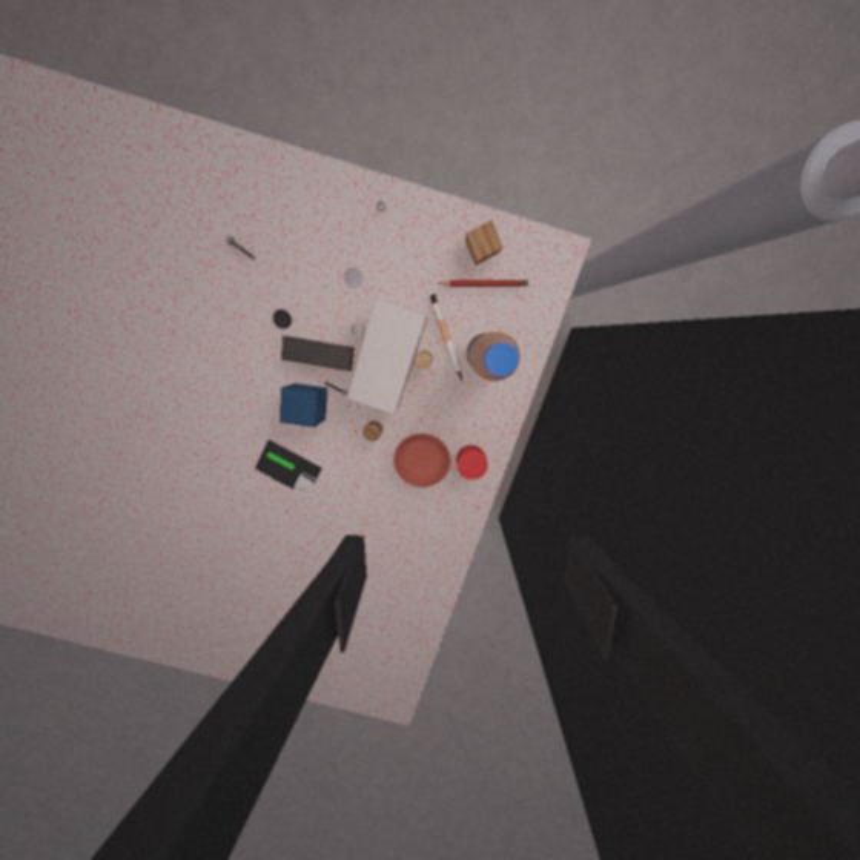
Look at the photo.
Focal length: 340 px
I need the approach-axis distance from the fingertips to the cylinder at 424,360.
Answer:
About 27.9 centimeters along the axis.
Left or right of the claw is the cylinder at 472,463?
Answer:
The answer is right.
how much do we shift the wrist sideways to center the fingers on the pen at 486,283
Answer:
4.3 centimeters right to line up with the pen at 486,283.
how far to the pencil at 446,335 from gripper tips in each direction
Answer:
Looks like 0.4 centimeters left, 8.2 centimeters up and 32.0 centimeters forward.
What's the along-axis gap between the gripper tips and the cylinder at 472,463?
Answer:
Roughly 29.7 centimeters.
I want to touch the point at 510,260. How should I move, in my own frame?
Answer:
7.2 centimeters right, 16.7 centimeters up and 32.9 centimeters forward.
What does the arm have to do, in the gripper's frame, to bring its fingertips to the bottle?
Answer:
3.9 centimeters right, 6.4 centimeters up and 20.1 centimeters forward to get there.
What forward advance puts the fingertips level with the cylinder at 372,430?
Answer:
The cylinder at 372,430: 30.6 centimeters.
